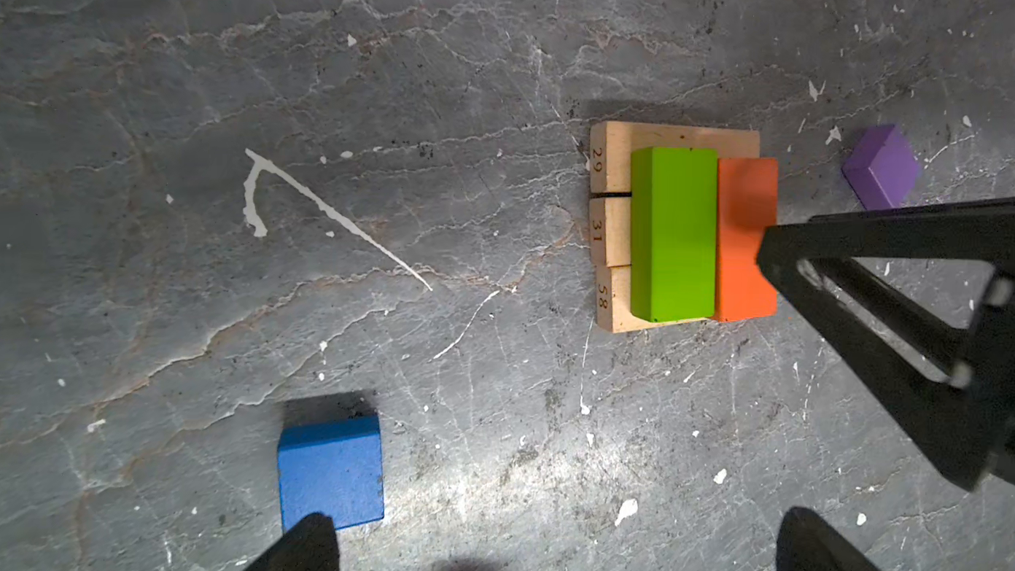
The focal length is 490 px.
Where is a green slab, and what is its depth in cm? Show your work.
Pixel: (674, 173)
Edge pixels: (632, 234), (716, 235)
Apparent size = √((716 − 632)² + (235 − 234)²) = 84 px
True size ≈ 3.3 cm
Distance from the camera = focal length × true size / apparent size = 490 × 3.3 / 84 = 19.2 cm
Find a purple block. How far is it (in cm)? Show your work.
Pixel: (884, 168)
Edge pixels: (852, 187), (911, 150)
Apparent size = √((911 − 852)² + (187 − 150)²) = 70 px
True size ≈ 3.3 cm
Distance from the camera = focal length × true size / apparent size = 490 × 3.3 / 70 = 23.1 cm
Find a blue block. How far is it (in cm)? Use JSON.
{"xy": [329, 456], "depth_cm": 15.5}
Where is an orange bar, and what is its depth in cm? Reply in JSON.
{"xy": [747, 176], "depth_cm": 19.2}
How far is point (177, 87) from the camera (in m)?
0.144
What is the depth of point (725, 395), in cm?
23.4
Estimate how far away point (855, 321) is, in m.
0.146
